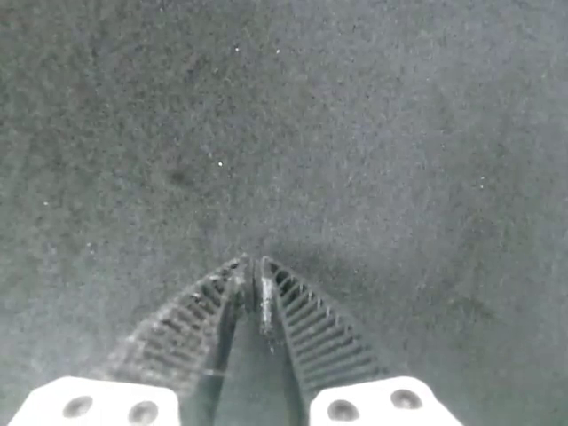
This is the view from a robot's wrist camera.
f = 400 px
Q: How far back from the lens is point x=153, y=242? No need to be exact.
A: Maybe 0.13 meters.
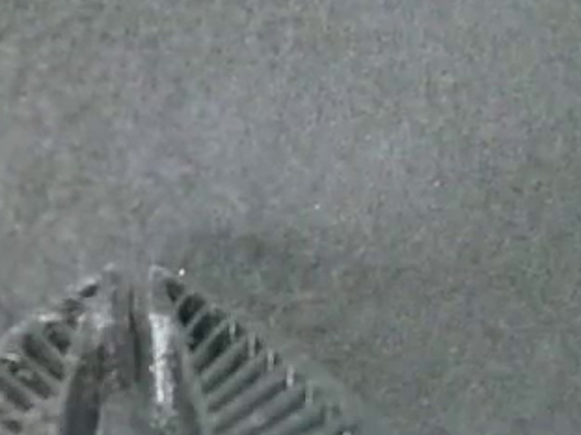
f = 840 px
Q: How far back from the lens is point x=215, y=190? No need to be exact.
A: Maybe 0.14 meters.
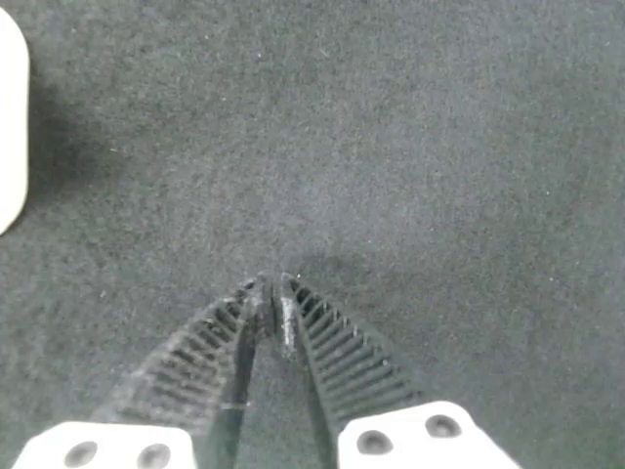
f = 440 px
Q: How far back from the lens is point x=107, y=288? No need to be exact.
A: Maybe 0.14 meters.
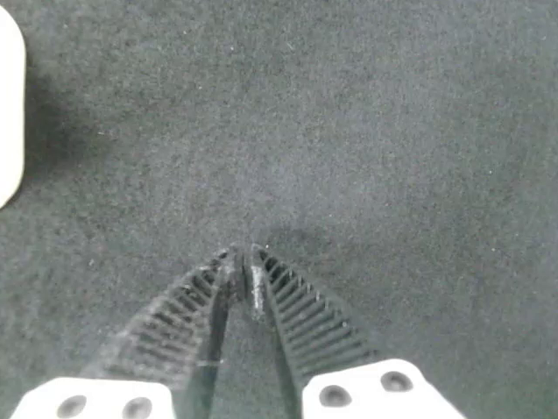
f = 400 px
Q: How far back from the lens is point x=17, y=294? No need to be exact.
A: Maybe 0.13 meters.
